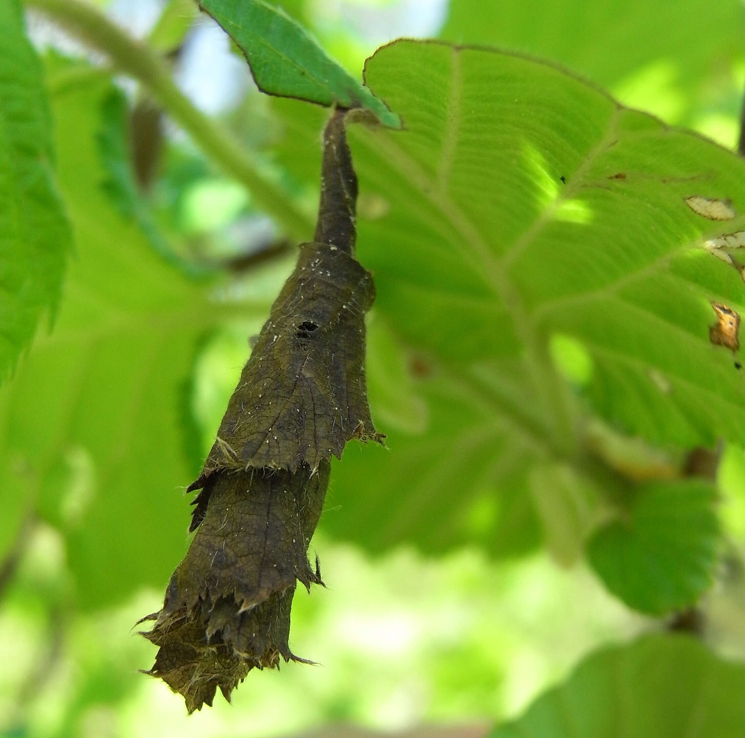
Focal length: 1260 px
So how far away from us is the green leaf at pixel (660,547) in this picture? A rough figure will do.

15 cm, roughly.

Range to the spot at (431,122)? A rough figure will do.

The depth is 10 cm.

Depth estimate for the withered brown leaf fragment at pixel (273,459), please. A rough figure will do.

Roughly 10 cm from the viewpoint.

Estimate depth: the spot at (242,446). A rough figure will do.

10 cm, roughly.

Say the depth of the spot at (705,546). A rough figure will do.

Depth: 14 cm.

